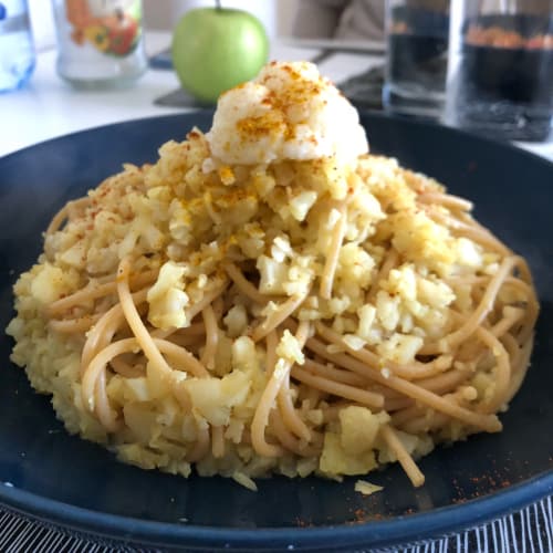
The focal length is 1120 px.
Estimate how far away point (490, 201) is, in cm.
58.7
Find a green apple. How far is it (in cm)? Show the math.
Position in the image: (217, 50)
Edges: (177, 74), (261, 24)
Size in the image = √((261 − 177)² + (74 − 24)²) = 98 px
Real size ≈ 6.9 cm
Distance = focal length × real size / size in the image = 1120 × 6.9 / 98 = 78.9 cm
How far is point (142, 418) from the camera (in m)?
0.439
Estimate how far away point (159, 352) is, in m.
0.446
